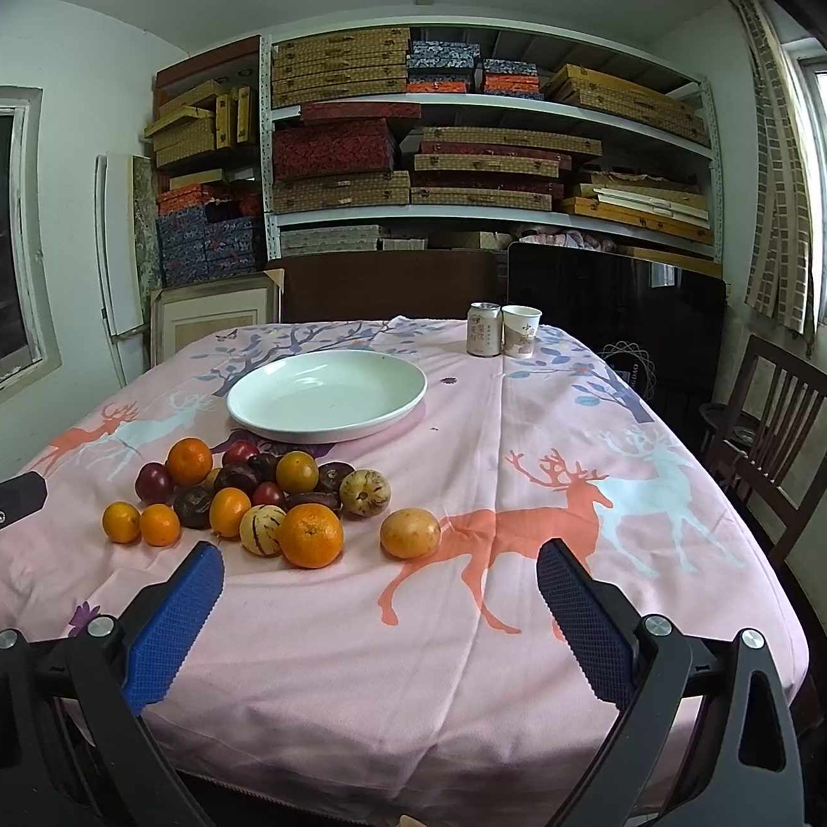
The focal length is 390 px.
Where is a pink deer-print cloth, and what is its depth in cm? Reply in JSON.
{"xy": [370, 688], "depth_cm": 17.7}
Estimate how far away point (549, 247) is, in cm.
117.2
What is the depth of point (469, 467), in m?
0.380
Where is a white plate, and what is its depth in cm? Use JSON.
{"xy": [317, 397], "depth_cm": 52.8}
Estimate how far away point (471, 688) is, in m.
0.173
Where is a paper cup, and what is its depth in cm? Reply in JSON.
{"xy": [518, 320], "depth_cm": 63.0}
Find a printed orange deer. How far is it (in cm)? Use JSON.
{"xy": [479, 535], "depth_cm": 29.3}
